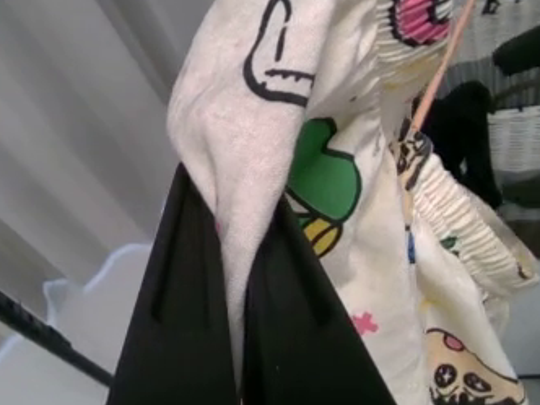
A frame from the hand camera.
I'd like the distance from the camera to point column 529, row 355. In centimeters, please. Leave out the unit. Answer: 112.8
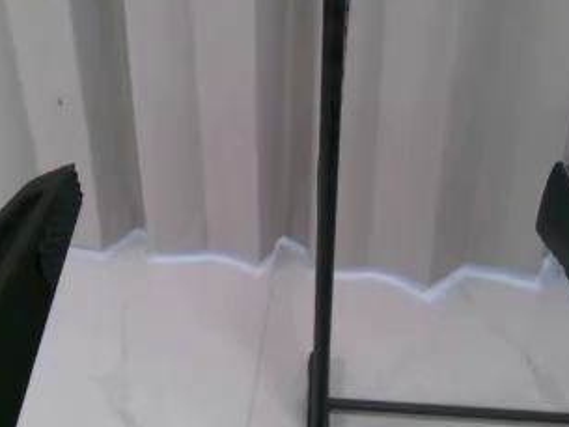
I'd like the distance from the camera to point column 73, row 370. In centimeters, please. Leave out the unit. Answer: 111.9
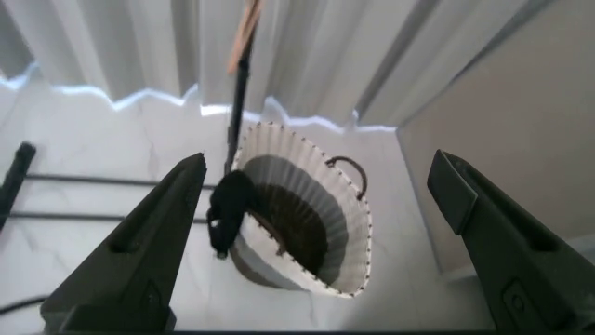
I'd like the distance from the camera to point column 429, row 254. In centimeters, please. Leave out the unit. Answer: 134.5
